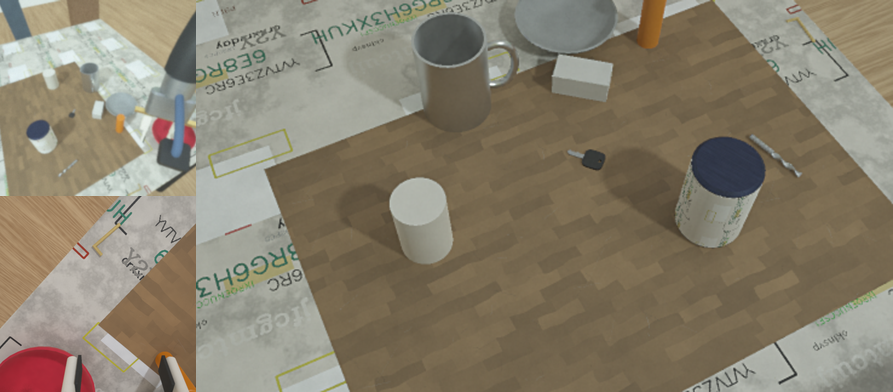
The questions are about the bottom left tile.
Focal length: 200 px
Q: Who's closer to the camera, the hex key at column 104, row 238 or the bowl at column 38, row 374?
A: hex key
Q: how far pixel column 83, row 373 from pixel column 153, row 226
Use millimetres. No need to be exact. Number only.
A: 232
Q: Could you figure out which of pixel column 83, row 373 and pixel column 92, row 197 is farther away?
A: pixel column 92, row 197
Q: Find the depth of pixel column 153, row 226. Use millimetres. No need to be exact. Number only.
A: 263
